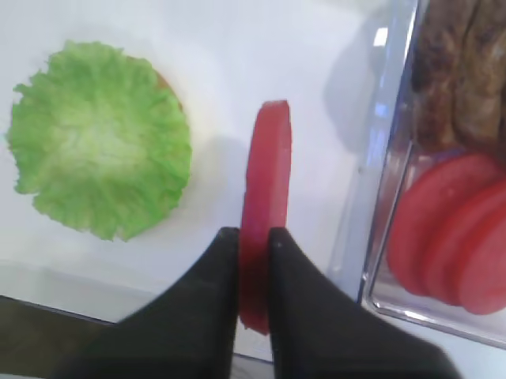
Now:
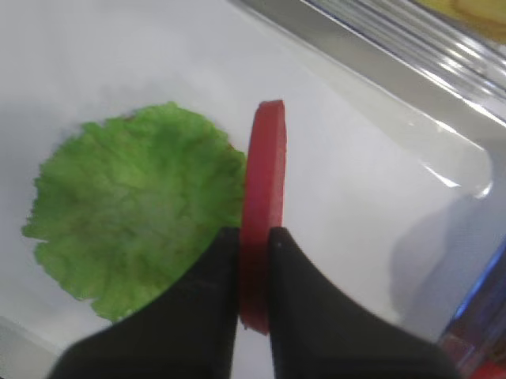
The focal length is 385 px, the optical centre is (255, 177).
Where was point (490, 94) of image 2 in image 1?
out of view
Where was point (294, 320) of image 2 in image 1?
on the gripper
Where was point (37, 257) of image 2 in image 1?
[38, 208]
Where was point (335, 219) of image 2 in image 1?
[262, 88]
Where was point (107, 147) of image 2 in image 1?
[43, 100]
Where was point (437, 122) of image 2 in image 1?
out of view
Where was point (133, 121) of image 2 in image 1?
[50, 70]
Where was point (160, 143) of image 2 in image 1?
[79, 80]
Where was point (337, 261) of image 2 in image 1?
hidden
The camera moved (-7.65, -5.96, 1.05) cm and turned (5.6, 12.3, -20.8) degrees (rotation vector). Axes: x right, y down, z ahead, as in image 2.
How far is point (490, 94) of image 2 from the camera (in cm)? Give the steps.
In image 1: out of view, so can't triangulate
Depth ≈ 20.3 cm
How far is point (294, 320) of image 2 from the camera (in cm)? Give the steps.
In image 1: it moves with the camera, so can't triangulate
Depth ≈ 6.7 cm
